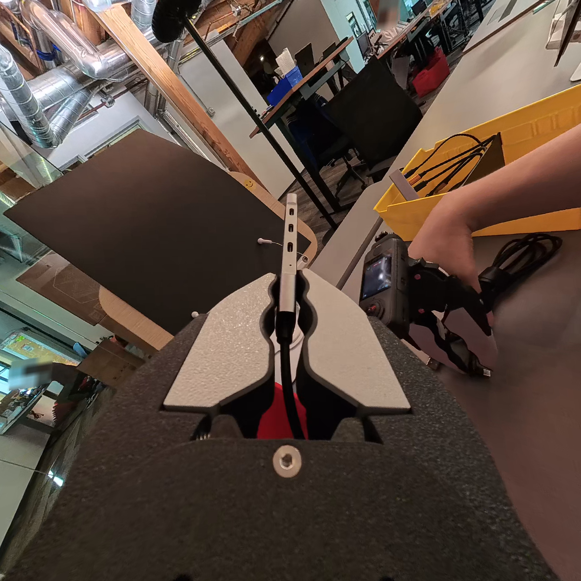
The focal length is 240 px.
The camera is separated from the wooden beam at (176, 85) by 98.2 in.
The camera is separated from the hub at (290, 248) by 5.4 in.
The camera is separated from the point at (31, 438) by 158.3 in.
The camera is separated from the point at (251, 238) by 17.6 in.
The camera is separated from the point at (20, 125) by 93.1 in.
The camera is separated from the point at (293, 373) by 18.4 in.
